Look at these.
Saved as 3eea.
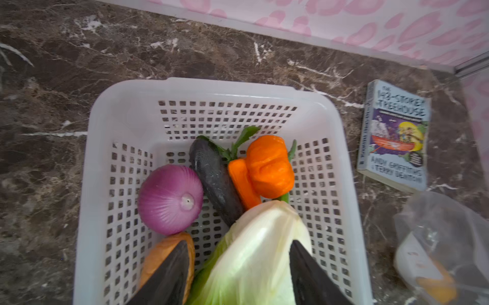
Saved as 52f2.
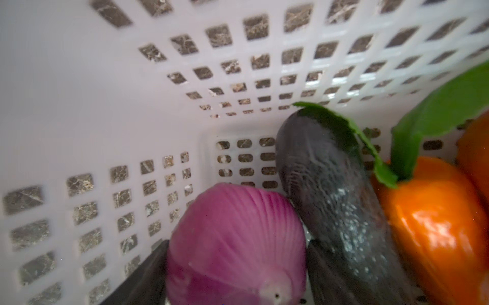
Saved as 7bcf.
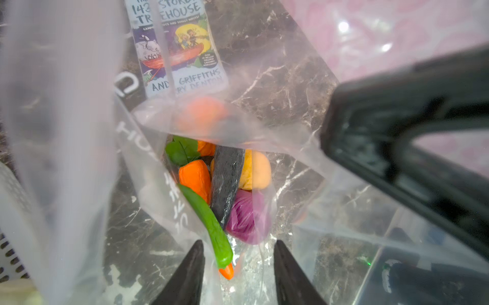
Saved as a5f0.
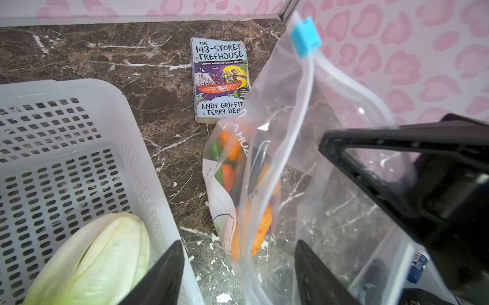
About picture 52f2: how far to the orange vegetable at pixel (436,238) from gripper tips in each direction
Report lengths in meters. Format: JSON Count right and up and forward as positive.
{"right_m": 0.079, "up_m": 0.029, "forward_m": -0.016}
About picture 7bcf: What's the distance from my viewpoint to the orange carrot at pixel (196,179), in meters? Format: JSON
{"estimate_m": 0.219}
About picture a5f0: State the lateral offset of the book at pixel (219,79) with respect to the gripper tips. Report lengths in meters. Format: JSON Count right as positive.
{"right_m": -0.035}
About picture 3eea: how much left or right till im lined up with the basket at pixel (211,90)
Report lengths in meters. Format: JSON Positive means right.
{"right_m": -0.025}
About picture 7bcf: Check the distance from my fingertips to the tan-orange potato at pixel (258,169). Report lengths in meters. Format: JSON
{"estimate_m": 0.161}
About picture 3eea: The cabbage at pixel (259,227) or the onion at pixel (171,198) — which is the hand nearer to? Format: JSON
{"estimate": "cabbage"}
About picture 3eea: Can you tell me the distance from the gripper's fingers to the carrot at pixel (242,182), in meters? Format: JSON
{"estimate_m": 0.137}
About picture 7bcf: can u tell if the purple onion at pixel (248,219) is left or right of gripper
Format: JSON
{"estimate": "right"}
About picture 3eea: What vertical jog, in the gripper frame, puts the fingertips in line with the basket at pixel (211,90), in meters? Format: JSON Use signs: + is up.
{"up_m": 0.062}
